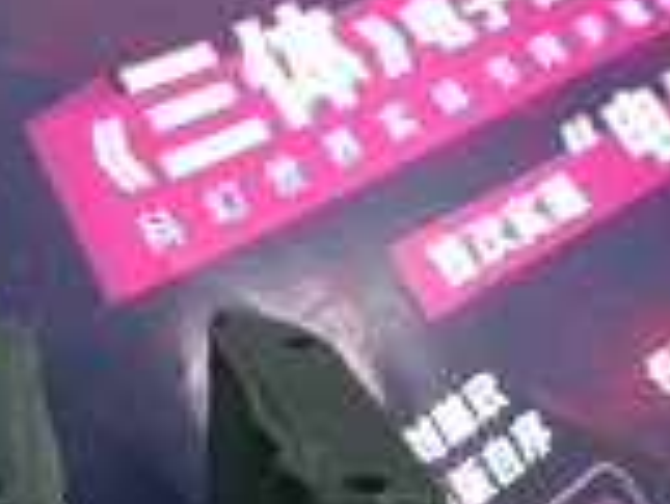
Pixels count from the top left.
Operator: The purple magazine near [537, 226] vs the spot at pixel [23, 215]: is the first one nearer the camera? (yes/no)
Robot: No
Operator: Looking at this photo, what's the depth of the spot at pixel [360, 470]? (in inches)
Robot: About 3.1 in
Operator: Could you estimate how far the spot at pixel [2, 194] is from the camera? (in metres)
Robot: About 0.098 m
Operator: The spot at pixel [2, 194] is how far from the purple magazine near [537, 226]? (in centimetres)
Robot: About 6.5 cm
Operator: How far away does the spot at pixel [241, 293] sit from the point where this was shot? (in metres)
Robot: About 0.107 m
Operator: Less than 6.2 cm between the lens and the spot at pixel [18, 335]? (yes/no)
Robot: No
